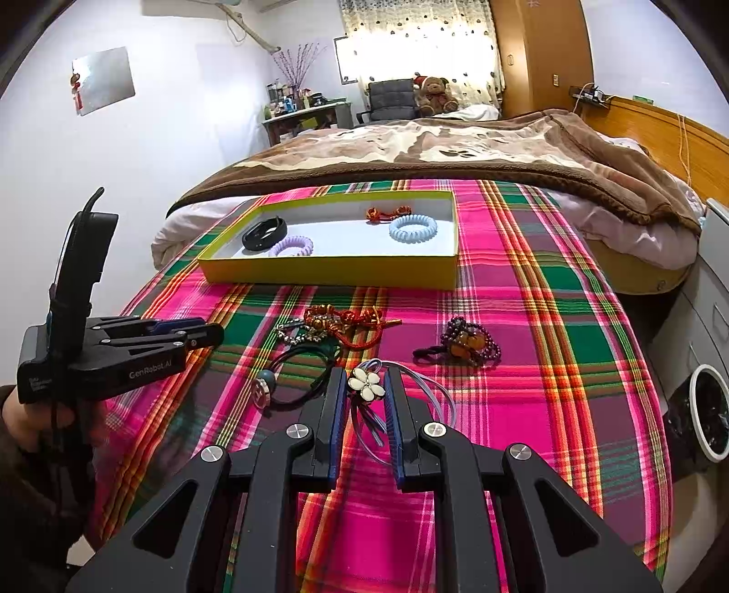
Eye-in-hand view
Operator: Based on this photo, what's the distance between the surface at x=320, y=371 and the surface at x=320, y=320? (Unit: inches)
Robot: My estimate is 1.5 in.
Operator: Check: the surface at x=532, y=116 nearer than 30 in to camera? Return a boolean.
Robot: False
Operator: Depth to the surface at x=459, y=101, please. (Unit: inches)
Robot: That's 75.8 in.
